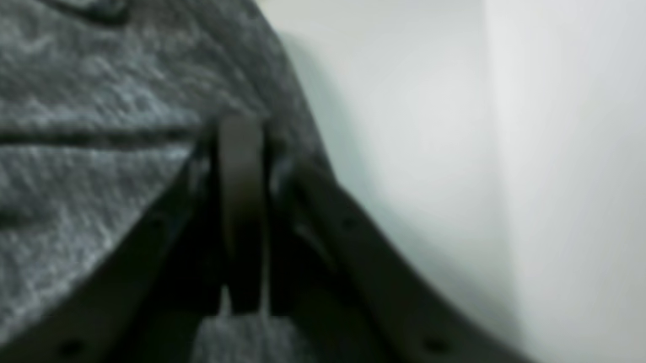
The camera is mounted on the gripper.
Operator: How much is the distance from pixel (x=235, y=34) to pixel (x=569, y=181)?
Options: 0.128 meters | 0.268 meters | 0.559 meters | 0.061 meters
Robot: 0.128 meters
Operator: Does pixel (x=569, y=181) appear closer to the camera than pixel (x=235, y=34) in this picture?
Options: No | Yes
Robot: No
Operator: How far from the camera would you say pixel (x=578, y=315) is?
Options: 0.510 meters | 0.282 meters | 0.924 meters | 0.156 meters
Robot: 0.156 meters
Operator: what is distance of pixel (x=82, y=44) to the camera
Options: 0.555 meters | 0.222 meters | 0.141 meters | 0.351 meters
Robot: 0.141 meters
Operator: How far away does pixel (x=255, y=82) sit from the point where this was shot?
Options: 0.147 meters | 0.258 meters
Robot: 0.147 meters
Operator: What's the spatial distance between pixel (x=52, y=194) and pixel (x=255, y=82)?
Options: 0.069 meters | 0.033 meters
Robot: 0.069 meters
